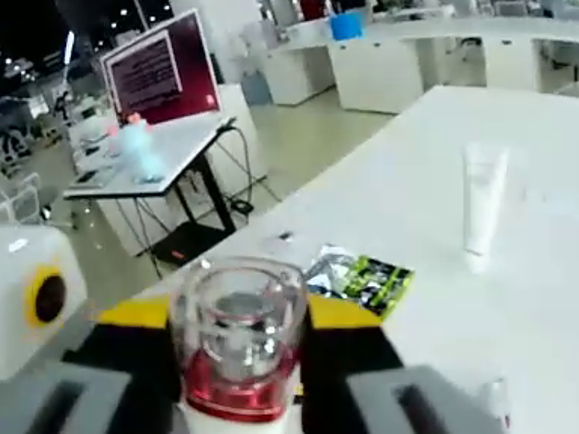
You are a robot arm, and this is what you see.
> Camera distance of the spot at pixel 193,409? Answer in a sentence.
It's about 3.5 inches away.
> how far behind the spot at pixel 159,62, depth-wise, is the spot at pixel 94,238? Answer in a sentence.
My estimate is 61.5 inches.
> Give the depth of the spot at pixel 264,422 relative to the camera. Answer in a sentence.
It's about 3.6 inches away.
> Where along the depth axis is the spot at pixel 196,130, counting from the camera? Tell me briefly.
About 23.3 inches.
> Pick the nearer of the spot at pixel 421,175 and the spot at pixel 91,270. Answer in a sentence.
The spot at pixel 421,175 sits closer.
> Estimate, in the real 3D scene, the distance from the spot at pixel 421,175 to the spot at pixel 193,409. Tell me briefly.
About 24.1 inches.
